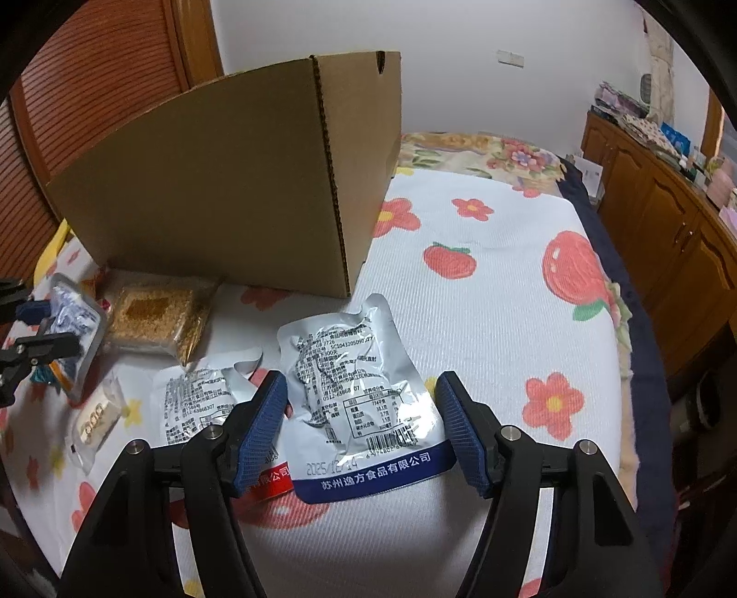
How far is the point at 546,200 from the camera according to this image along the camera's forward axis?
19.7cm

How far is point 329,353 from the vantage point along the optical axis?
118mm

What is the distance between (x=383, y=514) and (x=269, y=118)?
0.154 m

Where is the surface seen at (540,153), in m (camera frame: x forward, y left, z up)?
(0.855, -0.725, 0.612)

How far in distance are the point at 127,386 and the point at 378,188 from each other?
0.217 meters

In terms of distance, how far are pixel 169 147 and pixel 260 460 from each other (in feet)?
0.443

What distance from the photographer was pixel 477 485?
61 millimetres

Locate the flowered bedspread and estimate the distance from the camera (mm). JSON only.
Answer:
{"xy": [484, 285], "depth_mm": 156}

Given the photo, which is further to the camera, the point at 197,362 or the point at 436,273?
the point at 436,273

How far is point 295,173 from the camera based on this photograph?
9.9 centimetres

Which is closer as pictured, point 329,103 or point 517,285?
point 329,103

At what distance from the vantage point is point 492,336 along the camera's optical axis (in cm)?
13.5

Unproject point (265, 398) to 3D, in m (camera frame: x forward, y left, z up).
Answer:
(0.093, 0.034, -0.033)

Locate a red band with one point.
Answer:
(278, 480)

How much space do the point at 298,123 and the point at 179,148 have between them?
0.199ft

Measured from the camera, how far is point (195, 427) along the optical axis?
105 mm

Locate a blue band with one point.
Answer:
(376, 474)

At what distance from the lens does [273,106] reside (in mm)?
76

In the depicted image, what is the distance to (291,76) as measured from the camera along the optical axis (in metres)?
0.067

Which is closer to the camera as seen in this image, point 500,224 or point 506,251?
point 506,251
